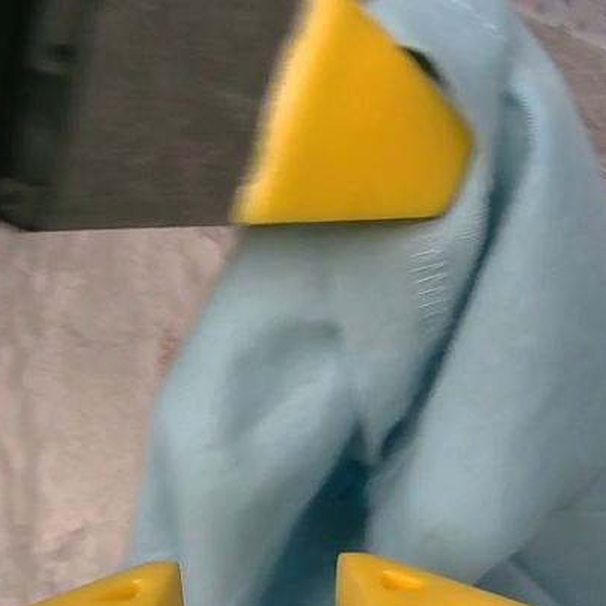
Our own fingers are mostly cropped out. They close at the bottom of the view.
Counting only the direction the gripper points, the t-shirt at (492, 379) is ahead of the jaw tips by 2.5 centimeters.
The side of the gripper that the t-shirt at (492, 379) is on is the right.
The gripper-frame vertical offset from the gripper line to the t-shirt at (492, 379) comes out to 2.4 centimeters up.
